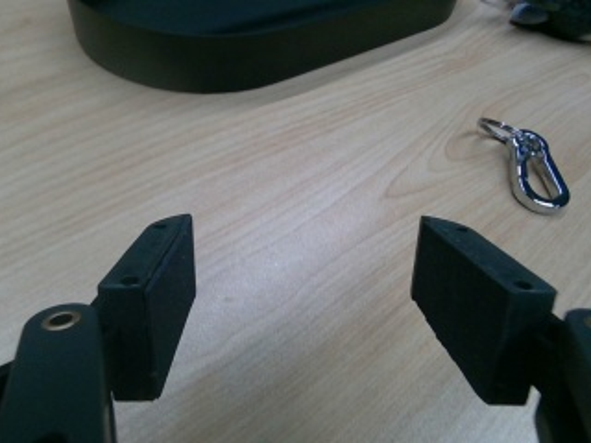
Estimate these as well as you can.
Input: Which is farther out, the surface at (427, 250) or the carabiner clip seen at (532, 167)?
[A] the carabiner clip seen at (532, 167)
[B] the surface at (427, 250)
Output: A
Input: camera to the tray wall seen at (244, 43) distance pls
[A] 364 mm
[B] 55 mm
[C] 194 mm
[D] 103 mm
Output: C
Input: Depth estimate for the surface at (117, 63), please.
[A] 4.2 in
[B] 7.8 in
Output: B
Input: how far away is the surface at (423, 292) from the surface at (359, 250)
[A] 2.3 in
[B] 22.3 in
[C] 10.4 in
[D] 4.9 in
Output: A
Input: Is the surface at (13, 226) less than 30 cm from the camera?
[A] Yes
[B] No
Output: A
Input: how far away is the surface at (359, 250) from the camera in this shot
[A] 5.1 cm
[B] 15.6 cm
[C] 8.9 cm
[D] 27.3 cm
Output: B
